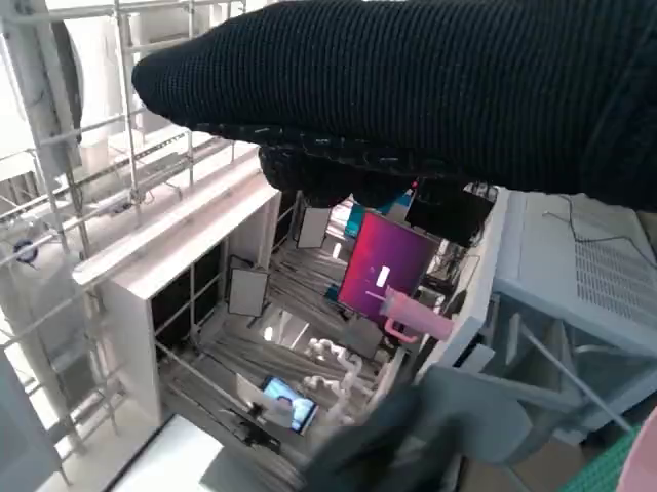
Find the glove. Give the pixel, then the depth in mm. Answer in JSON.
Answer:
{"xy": [432, 91], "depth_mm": 72}

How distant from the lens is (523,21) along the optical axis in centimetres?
6.5

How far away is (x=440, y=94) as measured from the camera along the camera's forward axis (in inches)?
2.81

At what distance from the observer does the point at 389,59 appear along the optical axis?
0.240 feet

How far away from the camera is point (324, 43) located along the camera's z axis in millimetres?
77

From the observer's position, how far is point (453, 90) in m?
0.070

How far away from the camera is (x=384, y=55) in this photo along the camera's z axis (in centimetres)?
7.3
